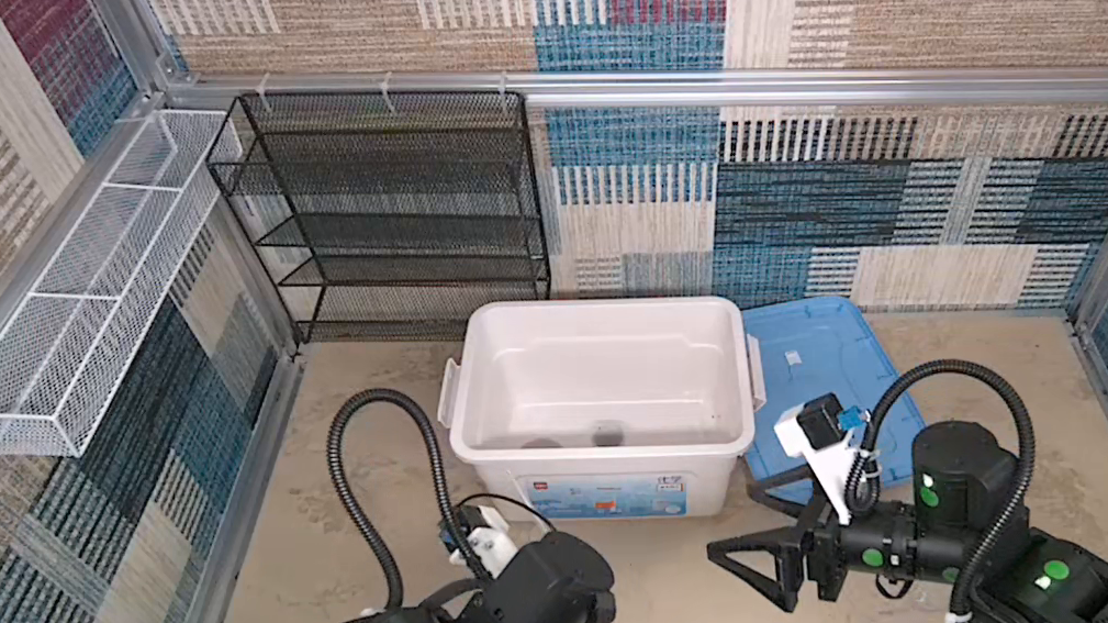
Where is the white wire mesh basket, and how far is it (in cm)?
(51, 378), 71.7 cm
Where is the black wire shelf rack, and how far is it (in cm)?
(367, 214), 112.2 cm
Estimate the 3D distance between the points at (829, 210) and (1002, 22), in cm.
30.6
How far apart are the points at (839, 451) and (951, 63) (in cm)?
61.3
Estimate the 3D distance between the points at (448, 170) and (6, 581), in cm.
64.7
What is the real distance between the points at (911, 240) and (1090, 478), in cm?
40.2
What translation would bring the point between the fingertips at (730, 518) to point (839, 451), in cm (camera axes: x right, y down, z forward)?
7.3, -6.1, -8.3
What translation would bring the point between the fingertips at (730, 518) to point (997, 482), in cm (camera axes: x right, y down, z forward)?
15.8, -4.5, -16.3
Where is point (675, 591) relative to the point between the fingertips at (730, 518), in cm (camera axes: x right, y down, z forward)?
-4.0, 11.9, 25.4
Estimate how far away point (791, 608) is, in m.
0.630
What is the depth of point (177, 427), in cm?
98.9
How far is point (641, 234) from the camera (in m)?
1.167
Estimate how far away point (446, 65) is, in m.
0.965
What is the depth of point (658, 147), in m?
1.064
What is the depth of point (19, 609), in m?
0.739
